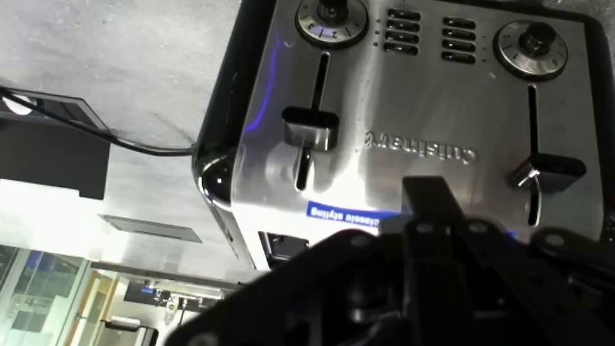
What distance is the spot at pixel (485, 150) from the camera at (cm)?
About 28.4 centimeters.
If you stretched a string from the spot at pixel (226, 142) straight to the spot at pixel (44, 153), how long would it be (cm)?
That's roughly 56.2 centimeters.
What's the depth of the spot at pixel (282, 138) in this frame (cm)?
It's 28.7 centimeters away.
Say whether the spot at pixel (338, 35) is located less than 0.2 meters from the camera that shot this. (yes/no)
no
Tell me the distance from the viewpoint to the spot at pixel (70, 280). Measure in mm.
Its depth is about 4503 millimeters.
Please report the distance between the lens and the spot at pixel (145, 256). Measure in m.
Roughly 1.501 meters.
